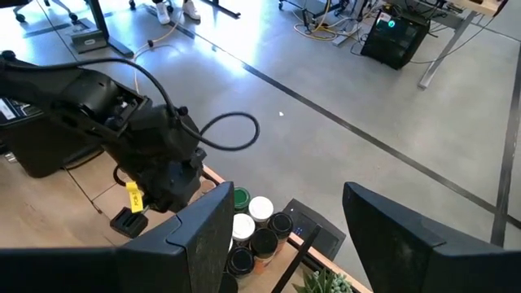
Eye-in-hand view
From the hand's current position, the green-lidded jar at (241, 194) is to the left.
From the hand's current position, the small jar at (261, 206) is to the left.
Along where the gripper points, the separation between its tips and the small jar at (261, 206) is 0.312m.
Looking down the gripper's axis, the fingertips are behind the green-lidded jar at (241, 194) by 0.329m.
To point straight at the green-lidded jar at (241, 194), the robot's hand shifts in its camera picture down.
